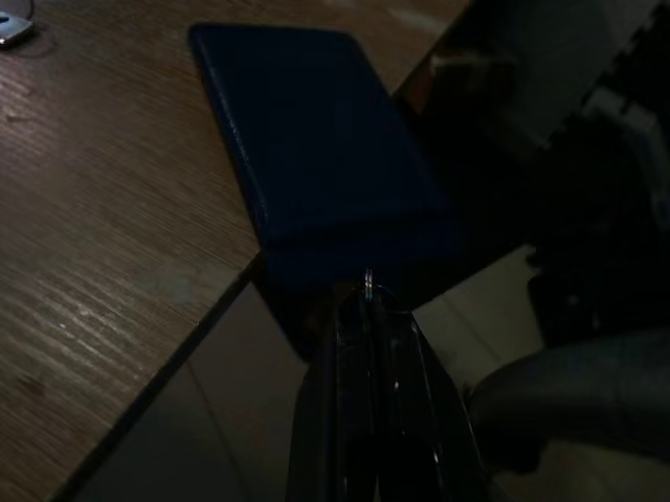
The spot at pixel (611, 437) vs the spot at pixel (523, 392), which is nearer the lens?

the spot at pixel (611, 437)

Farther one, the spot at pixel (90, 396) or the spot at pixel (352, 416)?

the spot at pixel (90, 396)

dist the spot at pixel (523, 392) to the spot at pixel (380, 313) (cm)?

approx. 42.0 centimetres

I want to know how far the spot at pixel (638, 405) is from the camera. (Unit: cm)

approx. 32.9 centimetres

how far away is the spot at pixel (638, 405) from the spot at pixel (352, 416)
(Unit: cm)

approx. 37.1 centimetres

